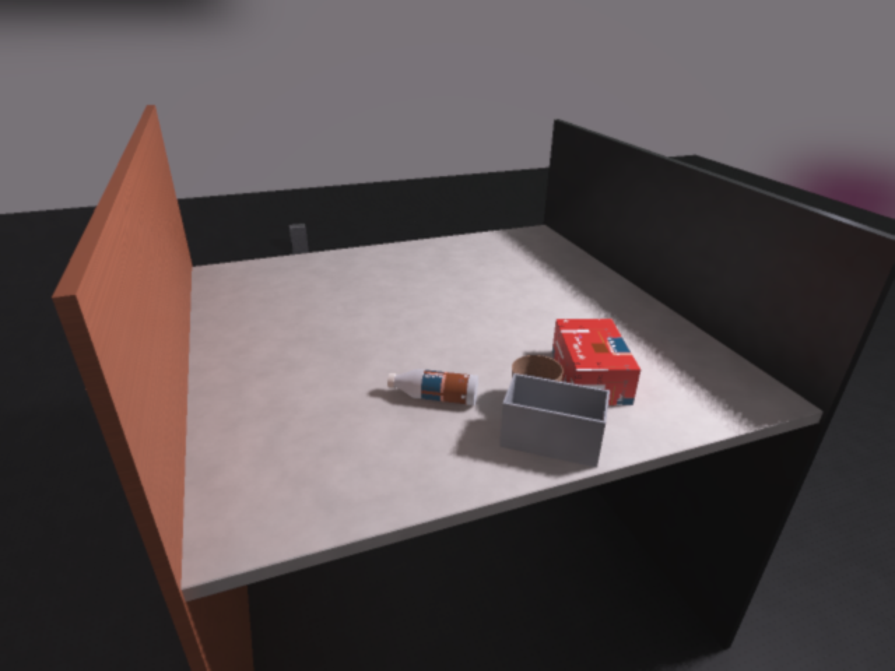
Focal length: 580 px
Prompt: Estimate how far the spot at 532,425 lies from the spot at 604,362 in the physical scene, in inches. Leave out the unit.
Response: 9.2

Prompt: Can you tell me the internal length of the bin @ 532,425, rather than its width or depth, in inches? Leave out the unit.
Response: 6.6

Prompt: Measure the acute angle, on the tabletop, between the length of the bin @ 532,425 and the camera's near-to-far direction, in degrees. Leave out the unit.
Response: 73

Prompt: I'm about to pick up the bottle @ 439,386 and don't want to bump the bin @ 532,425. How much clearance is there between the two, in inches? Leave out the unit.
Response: 2.8

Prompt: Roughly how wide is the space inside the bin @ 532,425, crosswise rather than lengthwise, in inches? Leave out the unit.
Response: 3.5

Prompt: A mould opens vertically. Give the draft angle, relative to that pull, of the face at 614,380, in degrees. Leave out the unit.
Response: 0

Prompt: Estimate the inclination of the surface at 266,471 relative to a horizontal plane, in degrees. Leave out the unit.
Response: 0

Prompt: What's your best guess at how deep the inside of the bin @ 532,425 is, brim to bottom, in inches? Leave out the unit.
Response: 3.8

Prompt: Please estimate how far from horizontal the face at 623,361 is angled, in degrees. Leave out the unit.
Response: 0

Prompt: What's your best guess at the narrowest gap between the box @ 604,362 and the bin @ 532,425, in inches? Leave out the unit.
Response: 2.6

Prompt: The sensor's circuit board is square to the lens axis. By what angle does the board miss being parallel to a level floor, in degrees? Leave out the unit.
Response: 60

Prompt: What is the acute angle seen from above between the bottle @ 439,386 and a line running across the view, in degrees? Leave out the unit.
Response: 10

